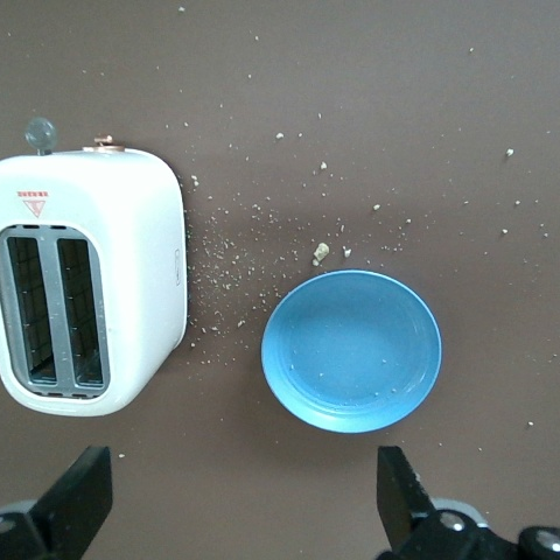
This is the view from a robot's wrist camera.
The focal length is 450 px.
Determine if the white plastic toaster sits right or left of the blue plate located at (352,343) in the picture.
left

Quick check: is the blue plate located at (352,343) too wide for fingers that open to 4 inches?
Yes

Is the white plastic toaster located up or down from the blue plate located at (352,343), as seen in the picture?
up

